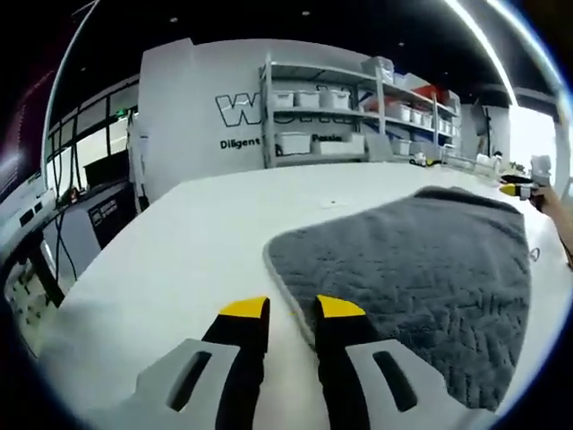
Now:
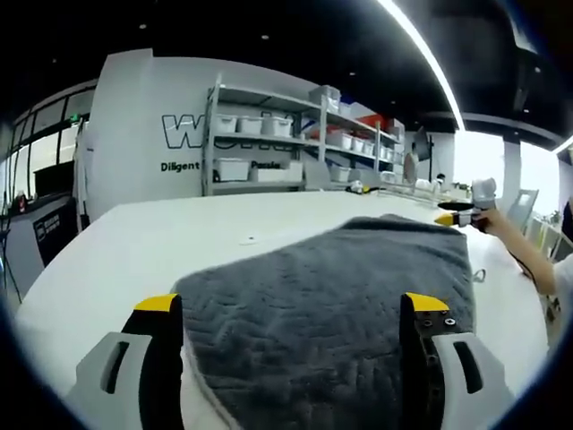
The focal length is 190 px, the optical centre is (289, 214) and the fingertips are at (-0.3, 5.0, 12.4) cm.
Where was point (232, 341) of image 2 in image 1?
[337, 292]
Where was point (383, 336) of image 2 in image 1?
[466, 290]
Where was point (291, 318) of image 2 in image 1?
[387, 272]
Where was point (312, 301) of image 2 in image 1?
[402, 258]
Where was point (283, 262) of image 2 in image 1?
[370, 223]
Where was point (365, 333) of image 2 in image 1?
[451, 287]
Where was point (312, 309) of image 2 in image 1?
[404, 265]
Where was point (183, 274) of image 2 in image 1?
[273, 235]
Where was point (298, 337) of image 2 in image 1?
[396, 288]
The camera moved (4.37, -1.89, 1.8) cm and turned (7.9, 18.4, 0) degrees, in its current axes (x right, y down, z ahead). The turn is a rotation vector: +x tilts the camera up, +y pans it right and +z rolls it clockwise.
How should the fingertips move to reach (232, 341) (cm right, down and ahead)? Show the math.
Same point in image 1: (337, 292)
Lens distortion: too large to triangulate
Depth by eye ≈ 13.4 cm
Right of the camera ≈ -5.1 cm
Down from the camera ≈ 11.2 cm
Offset = (right, down, depth) - fingertips = (-5.1, 11.2, 13.4) - (-0.3, 5.0, 12.4) = (-4.8, 6.2, 1.0) cm
Between the fingers? no
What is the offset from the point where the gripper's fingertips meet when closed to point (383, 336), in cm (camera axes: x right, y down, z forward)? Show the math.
Same point in image 1: (466, 290)
Lens distortion: too large to triangulate
Depth by eye ≈ 13.4 cm
Right of the camera ≈ 8.8 cm
Down from the camera ≈ 11.5 cm
Offset = (right, down, depth) - fingertips = (8.8, 11.5, 13.4) - (-0.3, 5.0, 12.4) = (9.1, 6.5, 1.0) cm
Between the fingers? no
